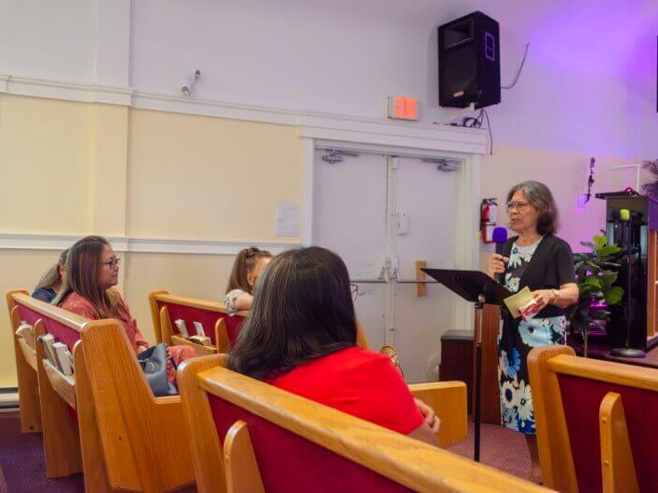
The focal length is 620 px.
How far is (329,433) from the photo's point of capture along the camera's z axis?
2.51ft

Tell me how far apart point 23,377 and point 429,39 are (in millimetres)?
4149

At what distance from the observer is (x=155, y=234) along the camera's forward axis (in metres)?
4.47

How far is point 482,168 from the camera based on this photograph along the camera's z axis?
5.68m

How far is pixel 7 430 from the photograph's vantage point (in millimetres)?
3611

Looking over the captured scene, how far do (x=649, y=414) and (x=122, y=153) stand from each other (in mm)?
3886

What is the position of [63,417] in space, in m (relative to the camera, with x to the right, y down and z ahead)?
(-1.19, 0.77, 2.80)

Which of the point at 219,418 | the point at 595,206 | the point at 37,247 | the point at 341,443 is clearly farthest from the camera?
the point at 595,206

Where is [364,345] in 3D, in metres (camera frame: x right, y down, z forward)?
(0.13, 0.36, 2.24)

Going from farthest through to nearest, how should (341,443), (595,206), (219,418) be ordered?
1. (595,206)
2. (219,418)
3. (341,443)

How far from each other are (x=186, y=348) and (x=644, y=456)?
2.10 meters

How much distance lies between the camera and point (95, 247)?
107 inches

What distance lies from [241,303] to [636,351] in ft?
9.53

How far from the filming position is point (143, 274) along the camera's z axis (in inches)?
173

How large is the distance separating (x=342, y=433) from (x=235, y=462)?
299mm

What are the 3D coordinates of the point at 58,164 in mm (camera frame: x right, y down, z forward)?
(-1821, -554, 4201)

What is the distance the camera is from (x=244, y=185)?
4.75 metres

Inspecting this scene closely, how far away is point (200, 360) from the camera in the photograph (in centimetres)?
117

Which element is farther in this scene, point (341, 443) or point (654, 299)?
point (654, 299)

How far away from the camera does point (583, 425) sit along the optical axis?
1.25 meters

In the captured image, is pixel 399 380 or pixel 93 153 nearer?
pixel 399 380

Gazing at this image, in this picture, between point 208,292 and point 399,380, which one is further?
point 208,292

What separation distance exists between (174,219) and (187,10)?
5.03ft
